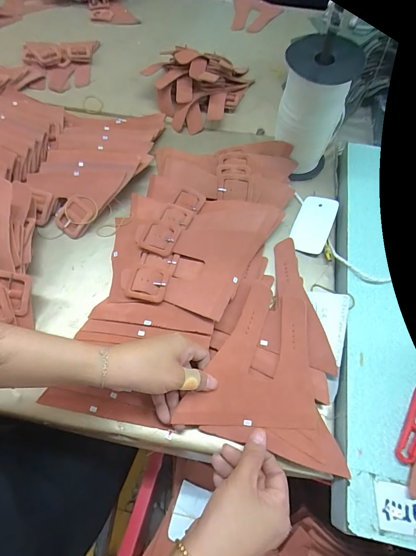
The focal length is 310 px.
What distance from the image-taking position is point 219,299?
0.389 m

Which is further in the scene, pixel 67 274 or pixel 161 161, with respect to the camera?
pixel 161 161

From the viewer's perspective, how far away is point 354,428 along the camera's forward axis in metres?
0.330

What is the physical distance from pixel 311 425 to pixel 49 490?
355 mm

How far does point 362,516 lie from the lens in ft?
0.966

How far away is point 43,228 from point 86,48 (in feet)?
1.447

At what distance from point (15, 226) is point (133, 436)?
0.310m

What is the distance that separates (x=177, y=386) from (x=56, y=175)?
37.8 cm

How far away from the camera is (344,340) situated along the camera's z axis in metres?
0.369

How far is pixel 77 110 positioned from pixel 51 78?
0.119 meters

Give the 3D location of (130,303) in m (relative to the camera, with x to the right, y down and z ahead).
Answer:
(-0.099, 0.033, 0.395)

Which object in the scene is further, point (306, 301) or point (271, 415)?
point (306, 301)

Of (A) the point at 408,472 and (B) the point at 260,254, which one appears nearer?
(A) the point at 408,472

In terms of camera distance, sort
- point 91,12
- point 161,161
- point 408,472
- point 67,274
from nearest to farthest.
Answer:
point 408,472 → point 67,274 → point 161,161 → point 91,12

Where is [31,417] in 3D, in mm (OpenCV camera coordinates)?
(-200, 158, 353)

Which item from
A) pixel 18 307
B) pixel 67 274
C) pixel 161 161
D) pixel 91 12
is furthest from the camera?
pixel 91 12

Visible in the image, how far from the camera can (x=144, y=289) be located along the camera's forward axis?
391mm

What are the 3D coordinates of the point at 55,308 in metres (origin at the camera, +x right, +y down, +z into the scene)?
(-0.204, 0.040, 0.415)

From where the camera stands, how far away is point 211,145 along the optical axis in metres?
0.576

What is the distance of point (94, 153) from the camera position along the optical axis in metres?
0.494

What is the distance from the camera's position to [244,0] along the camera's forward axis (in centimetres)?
83.0

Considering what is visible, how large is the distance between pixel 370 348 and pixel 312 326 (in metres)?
0.070

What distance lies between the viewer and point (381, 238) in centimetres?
44.1
